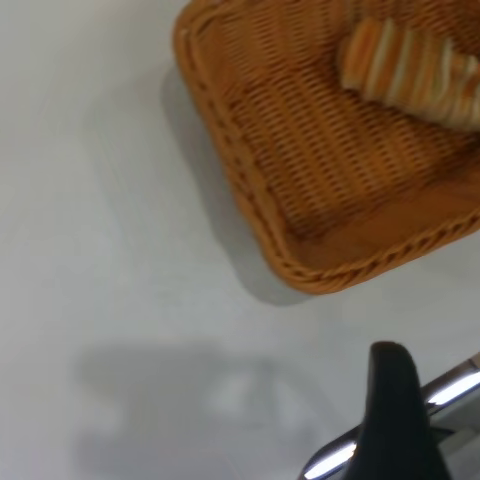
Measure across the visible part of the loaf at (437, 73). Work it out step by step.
Real size ≈ 5.8 cm
Opposite edges: (423, 118), (448, 40)
Size in pixels = √((448 - 423)² + (118 - 40)²) = 82 px
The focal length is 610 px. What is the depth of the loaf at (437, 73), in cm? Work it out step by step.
Depth = focal length · real size / size in pixels = 610 · 5.8 / 82 = 43.1 cm
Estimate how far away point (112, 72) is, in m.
0.452
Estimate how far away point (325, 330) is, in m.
0.452
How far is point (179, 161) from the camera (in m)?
0.451
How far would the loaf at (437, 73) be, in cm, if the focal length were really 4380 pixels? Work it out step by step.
Depth = focal length · real size / size in pixels = 4380 · 5.8 / 82 = 309.8 cm
